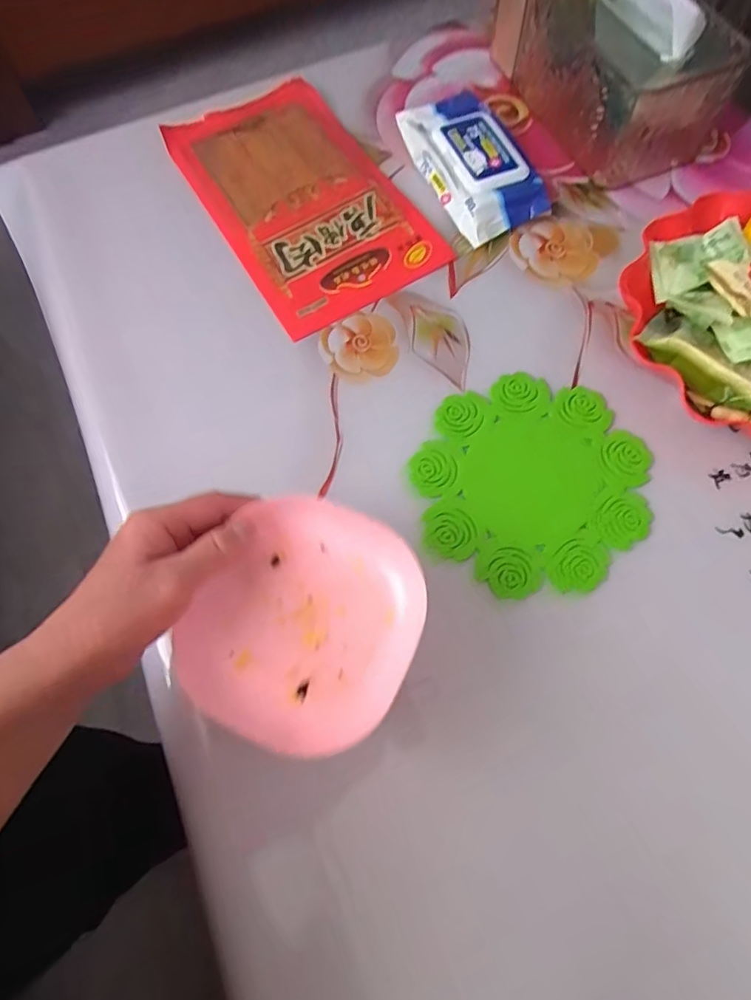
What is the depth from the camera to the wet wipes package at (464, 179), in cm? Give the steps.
Edges: (429, 103), (514, 229)
Actual span parallel to the image plane ≈ 14.4 cm
Span in pixels = √((514 - 429)² + (229 - 103)²) = 152 px
Focal length ≈ 520 px
Depth = focal length · actual span / span in pixels = 520 · 14.4 / 152 = 49.3 cm
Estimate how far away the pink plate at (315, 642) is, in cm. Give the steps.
Edges: (363, 514), (244, 738)
Actual span parallel to the image plane ≈ 14.3 cm
Span in pixels = √((363 - 244)² + (738 - 514)²) = 254 px
Depth = focal length · actual span / span in pixels = 520 · 14.3 / 254 = 29.3 cm
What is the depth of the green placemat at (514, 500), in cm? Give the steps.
Edges: (407, 473), (650, 473)
Actual span parallel to the image plane ≈ 18.1 cm
Span in pixels = 650 - 407 = 243 px
Depth = focal length · actual span / span in pixels = 520 · 18.1 / 243 = 38.7 cm
